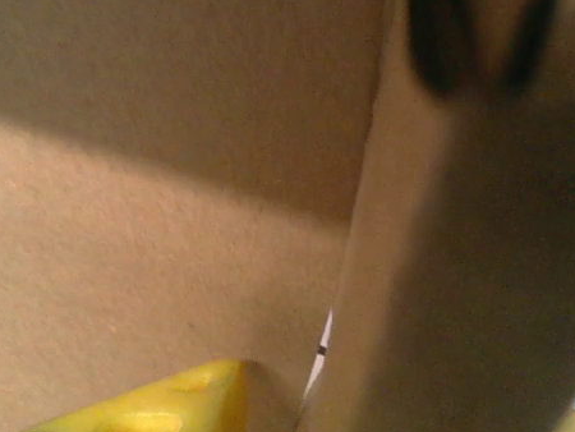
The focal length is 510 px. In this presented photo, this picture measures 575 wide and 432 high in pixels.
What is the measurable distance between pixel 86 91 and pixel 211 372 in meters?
0.048

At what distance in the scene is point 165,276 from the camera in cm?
8.8

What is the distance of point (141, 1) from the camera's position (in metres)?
0.067

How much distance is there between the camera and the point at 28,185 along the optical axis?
8.7 cm

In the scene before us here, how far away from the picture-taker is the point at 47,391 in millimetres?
112

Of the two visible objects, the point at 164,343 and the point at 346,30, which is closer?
the point at 346,30

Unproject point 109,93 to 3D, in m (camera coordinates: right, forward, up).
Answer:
(-0.026, 0.075, 0.018)

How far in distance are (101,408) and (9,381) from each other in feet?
0.177

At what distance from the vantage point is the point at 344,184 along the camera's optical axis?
73 mm

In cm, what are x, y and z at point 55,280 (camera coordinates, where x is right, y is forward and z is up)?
(-4.3, 9.5, -1.2)

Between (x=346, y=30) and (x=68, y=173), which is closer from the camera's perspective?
(x=346, y=30)

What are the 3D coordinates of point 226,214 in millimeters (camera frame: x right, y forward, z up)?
(-9, 80, 0)

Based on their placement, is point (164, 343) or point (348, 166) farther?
point (164, 343)

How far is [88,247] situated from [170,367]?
0.028 metres

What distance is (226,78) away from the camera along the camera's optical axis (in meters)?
0.069

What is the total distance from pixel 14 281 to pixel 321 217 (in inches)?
2.47

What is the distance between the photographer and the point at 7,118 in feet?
0.265

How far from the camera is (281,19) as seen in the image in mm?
64

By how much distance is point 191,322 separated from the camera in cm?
9.2

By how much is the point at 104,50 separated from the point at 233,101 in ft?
0.066
